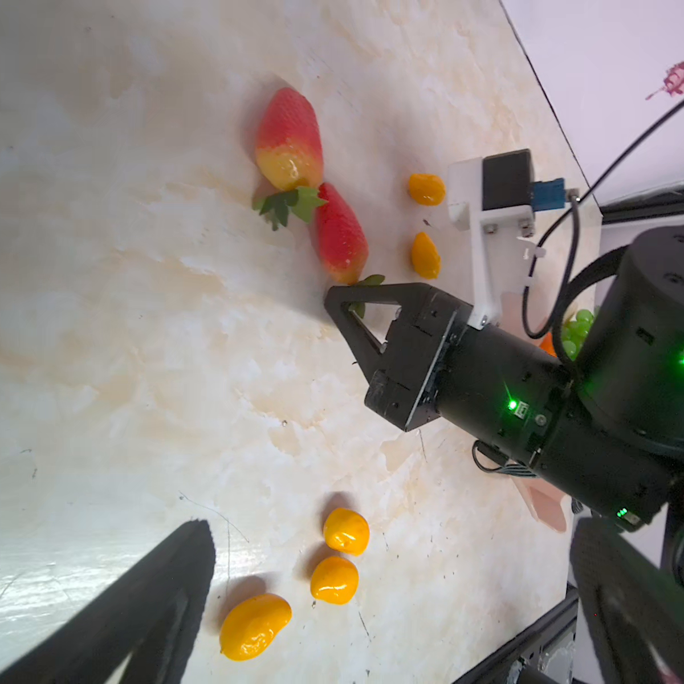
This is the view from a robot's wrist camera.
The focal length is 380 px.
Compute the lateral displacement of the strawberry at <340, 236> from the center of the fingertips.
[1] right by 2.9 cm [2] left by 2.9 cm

2

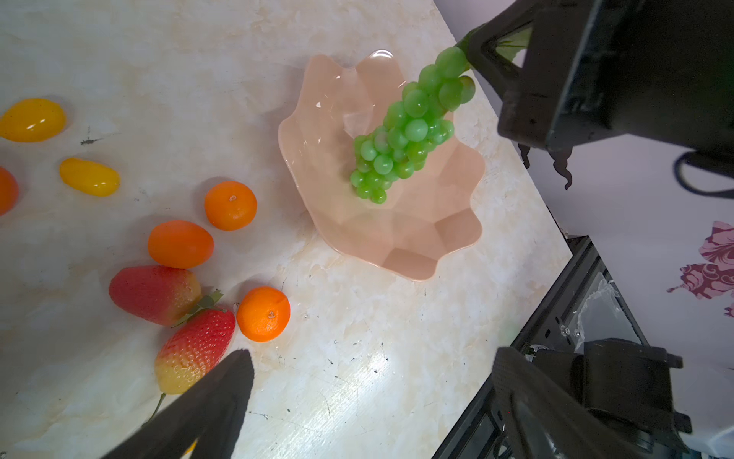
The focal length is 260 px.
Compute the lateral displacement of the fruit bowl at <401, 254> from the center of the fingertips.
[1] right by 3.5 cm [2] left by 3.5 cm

1

